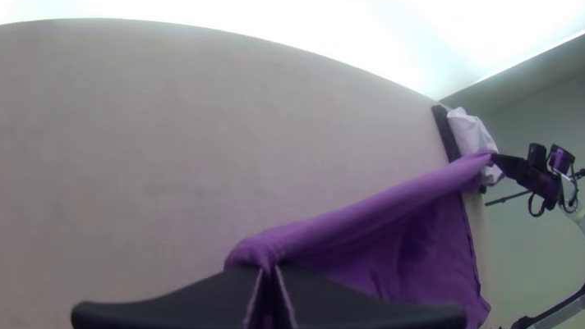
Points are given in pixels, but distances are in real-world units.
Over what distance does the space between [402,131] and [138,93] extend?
370mm

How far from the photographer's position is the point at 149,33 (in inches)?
7.24

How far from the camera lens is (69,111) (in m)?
0.129

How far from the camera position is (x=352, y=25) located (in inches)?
18.58

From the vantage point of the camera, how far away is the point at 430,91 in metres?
0.968

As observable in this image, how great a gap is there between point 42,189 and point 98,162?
0.123ft

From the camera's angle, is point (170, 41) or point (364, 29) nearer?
point (170, 41)

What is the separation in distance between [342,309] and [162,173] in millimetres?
142

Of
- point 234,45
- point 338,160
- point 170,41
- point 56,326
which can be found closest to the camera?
point 56,326

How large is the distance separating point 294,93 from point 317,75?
5.6 cm

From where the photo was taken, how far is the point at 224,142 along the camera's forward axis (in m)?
0.197

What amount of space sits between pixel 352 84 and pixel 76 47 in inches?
12.20

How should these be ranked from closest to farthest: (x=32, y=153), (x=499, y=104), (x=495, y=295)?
(x=32, y=153) < (x=495, y=295) < (x=499, y=104)

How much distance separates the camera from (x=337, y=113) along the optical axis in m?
0.306

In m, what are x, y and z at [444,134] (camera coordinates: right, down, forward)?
(0.341, -0.074, 0.572)

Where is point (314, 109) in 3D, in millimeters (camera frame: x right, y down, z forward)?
(22, -55, 280)

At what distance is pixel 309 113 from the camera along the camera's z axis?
27.2 centimetres

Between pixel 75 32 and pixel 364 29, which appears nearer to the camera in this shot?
pixel 75 32

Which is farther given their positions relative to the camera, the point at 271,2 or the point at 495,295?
the point at 495,295

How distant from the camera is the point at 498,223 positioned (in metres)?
1.324

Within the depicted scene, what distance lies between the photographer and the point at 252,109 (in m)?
0.225

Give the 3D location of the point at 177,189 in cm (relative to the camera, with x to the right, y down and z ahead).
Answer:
(-6.9, 1.4, 16.2)

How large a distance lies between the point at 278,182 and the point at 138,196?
10.6cm
